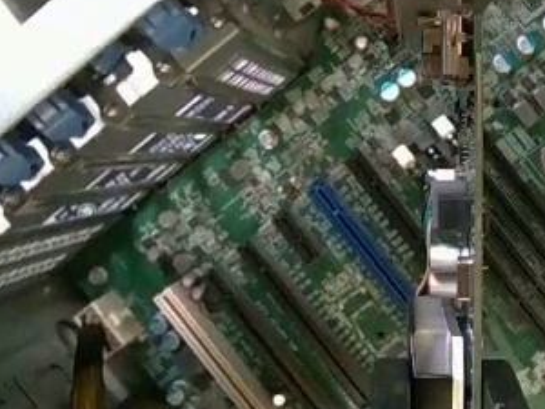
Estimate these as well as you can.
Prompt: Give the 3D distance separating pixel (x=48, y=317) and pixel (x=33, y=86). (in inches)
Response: 6.8 inches

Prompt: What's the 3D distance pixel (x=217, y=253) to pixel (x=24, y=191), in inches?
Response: 4.6 inches

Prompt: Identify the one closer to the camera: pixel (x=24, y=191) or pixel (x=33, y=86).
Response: pixel (x=33, y=86)

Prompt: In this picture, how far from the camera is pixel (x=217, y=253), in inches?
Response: 13.0 inches

